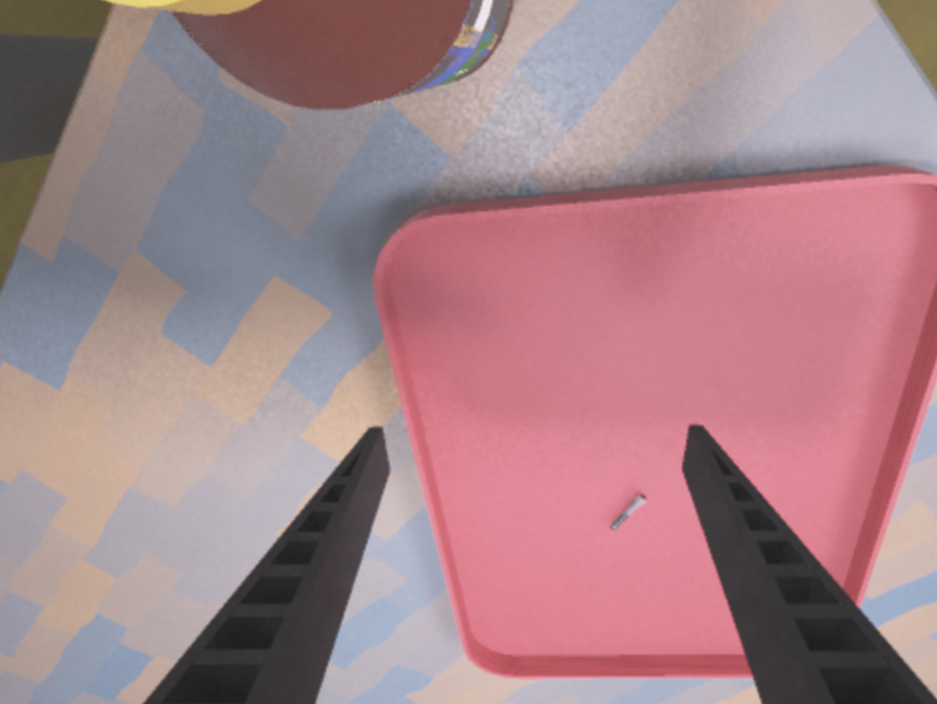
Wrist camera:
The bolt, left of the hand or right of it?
right

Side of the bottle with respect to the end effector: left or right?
left

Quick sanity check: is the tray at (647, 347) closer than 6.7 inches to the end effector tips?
yes

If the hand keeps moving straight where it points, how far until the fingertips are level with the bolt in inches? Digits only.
2.5

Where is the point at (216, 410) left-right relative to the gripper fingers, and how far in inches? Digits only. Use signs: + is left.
6.1

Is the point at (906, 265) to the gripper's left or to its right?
right

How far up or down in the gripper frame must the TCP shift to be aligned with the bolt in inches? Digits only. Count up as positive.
-3.5

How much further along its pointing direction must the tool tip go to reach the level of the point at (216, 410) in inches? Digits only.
3.2

